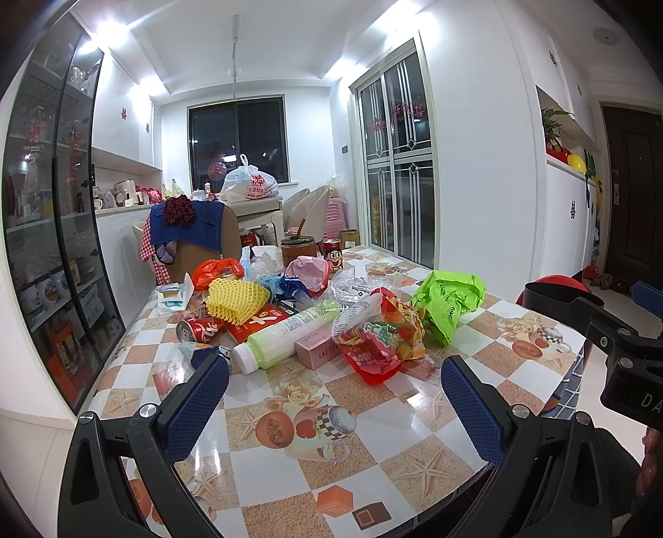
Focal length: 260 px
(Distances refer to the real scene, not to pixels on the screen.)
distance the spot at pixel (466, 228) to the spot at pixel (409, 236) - 32 inches.
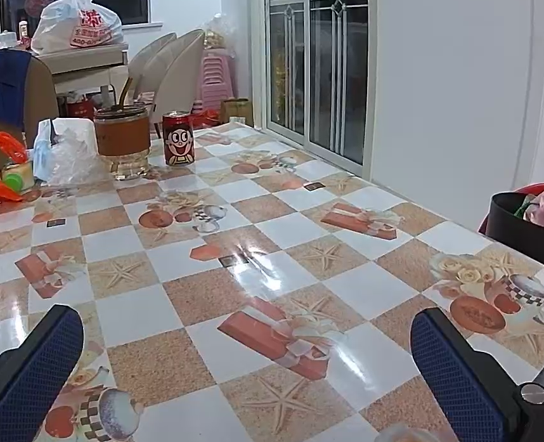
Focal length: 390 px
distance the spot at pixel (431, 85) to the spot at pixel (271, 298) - 57 inches.
